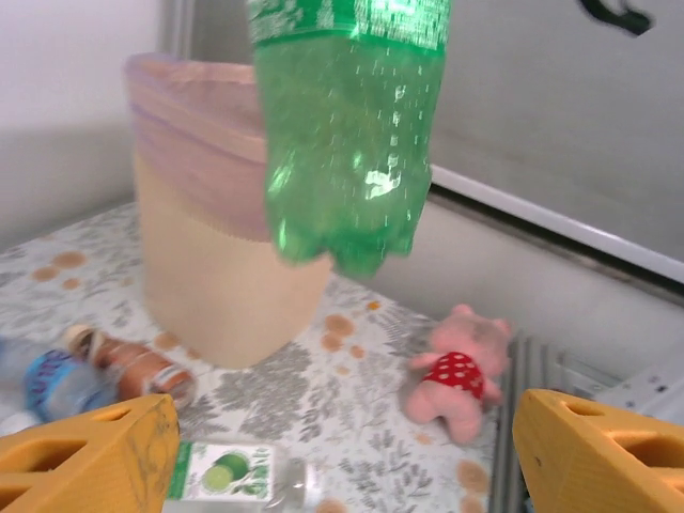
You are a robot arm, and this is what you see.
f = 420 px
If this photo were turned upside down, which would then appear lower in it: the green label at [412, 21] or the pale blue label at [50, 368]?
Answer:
the green label
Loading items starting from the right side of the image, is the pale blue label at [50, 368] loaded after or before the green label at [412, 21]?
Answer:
after
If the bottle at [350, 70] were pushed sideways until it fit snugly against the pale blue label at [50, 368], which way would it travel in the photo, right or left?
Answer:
left
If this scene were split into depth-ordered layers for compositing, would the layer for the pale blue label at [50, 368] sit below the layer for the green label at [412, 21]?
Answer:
yes
